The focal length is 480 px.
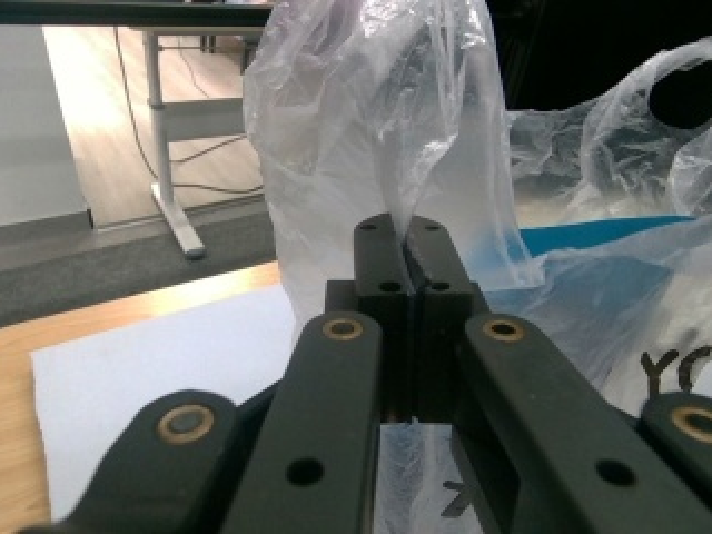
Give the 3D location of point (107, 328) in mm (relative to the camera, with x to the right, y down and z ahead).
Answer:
(-242, 60, 473)

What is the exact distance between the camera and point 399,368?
9.2 cm

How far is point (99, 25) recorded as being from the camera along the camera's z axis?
0.892 m

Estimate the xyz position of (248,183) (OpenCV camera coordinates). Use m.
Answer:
(-0.469, -0.364, 2.115)

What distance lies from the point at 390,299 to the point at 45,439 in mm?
381

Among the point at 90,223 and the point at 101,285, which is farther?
the point at 90,223

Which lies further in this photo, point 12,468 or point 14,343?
point 14,343

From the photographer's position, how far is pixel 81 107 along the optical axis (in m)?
2.492

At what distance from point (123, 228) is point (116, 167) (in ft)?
1.565

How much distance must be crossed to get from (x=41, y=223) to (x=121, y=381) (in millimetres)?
1443

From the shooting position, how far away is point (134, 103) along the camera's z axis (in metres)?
2.555

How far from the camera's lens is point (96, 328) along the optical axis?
0.473 metres

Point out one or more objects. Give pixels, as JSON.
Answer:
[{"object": "blue packet", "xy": [601, 239]}]

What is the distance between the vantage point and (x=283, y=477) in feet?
0.164

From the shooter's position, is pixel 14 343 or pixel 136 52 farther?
pixel 136 52

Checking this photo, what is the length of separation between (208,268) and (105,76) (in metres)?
2.008

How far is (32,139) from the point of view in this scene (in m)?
1.433

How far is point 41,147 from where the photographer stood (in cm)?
145.8
